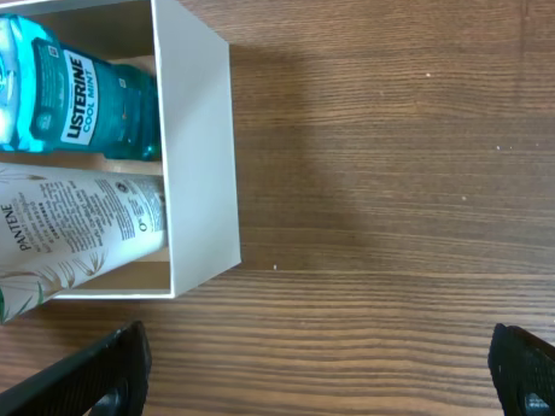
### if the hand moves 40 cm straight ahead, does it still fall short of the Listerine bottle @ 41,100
No.

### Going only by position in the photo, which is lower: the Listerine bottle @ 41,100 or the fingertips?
In the photo, the fingertips appear lower than the Listerine bottle @ 41,100.

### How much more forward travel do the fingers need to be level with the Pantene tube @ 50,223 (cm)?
In the gripper's forward direction, the gap from the tips to the Pantene tube @ 50,223 measures 8.3 cm.

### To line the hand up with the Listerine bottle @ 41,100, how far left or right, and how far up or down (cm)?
Aiming the tool tip at the Listerine bottle @ 41,100 without moving forward requires 16.3 cm left and 3.0 cm up.

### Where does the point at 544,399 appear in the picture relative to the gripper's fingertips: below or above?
In the picture, the point at 544,399 is below the gripper's fingertips.

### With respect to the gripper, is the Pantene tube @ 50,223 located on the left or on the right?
Measured against the claw, the Pantene tube @ 50,223 lies left.

